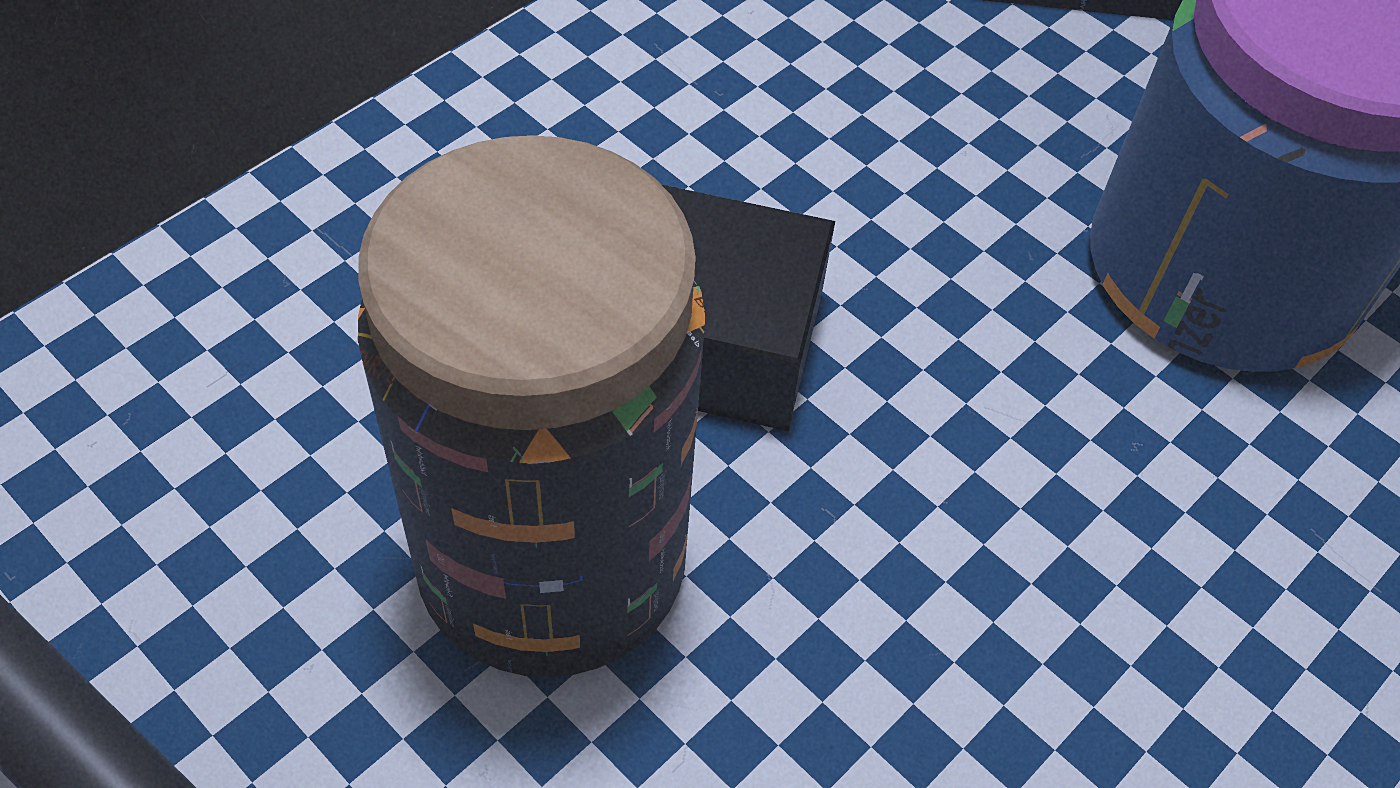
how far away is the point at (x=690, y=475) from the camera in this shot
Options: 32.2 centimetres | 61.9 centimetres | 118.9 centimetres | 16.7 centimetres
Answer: 32.2 centimetres
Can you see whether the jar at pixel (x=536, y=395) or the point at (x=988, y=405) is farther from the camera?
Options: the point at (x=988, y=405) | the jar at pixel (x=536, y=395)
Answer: the point at (x=988, y=405)
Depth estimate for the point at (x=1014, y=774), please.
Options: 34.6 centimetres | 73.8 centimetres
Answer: 34.6 centimetres
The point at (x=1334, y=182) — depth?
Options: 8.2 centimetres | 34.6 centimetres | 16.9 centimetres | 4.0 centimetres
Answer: 34.6 centimetres
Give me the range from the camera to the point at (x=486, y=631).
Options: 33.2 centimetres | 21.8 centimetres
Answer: 33.2 centimetres
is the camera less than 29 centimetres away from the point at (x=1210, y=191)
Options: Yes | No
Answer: No
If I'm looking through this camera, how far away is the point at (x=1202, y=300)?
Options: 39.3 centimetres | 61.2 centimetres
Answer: 39.3 centimetres
